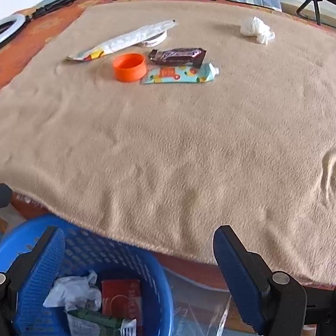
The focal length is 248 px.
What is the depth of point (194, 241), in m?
0.199
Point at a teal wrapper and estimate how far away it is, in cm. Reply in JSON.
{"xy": [180, 74], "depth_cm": 31.0}
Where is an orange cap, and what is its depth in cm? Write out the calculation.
Pixel: (129, 67)
Opposite edges: (112, 69), (146, 66)
Span in pixels = sqrt((146 - 112)**2 + (69 - 66)**2) = 34 px
Real span ~ 4.6 cm
Depth = focal length * real span / span in pixels = 248 * 4.6 / 34 = 33.6 cm
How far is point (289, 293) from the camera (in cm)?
6.2
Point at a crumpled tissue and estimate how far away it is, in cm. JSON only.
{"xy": [257, 29], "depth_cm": 34.2}
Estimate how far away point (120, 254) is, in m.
0.365
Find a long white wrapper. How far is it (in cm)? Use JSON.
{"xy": [122, 41], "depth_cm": 36.8}
